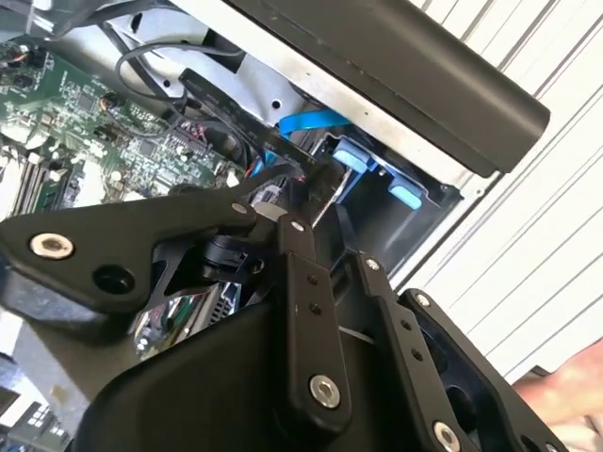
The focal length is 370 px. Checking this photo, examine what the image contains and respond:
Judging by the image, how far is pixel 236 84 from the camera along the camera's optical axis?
22.1 cm

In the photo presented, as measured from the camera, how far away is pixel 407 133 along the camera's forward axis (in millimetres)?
156

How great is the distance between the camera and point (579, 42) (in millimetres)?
278

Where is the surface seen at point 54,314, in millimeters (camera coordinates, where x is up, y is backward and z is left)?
(-16, -65, 44)

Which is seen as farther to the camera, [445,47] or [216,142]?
[216,142]

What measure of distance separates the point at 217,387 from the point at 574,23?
1.144 ft

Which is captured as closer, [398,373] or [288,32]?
[398,373]

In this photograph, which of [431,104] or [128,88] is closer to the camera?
[431,104]

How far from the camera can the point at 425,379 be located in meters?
0.08

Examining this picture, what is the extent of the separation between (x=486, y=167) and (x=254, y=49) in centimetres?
10.8

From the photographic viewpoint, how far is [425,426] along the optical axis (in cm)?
6.8

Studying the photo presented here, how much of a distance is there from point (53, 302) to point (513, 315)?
428 millimetres

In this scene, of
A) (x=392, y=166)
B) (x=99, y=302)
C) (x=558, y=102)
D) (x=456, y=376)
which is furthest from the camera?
(x=558, y=102)

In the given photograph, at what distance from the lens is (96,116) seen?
1.035 feet

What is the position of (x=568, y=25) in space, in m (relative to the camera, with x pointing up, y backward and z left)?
(0.147, -0.274, -0.199)

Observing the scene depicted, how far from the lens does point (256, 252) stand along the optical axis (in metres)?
0.11

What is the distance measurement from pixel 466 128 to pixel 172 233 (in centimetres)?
12.4

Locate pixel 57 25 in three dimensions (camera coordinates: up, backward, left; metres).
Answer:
(0.088, -0.163, 0.107)

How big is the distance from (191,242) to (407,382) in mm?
63

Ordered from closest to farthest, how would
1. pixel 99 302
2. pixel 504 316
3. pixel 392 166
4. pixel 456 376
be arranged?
pixel 99 302
pixel 456 376
pixel 392 166
pixel 504 316

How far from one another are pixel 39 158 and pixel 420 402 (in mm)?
358

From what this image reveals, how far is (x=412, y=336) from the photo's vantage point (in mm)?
92

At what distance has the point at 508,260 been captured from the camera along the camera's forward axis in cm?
36.1
